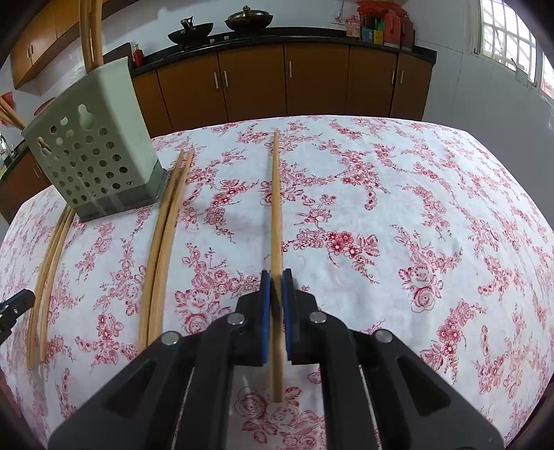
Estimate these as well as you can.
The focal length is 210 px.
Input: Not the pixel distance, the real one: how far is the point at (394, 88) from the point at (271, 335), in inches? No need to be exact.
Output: roughly 67in
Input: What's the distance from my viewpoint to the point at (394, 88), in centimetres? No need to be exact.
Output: roughly 112cm
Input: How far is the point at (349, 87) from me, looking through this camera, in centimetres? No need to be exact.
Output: roughly 113cm
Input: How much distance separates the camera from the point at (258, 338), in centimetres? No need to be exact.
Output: roughly 7cm
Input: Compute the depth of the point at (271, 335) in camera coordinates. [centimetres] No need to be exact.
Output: roughly 11cm
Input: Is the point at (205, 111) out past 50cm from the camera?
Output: yes
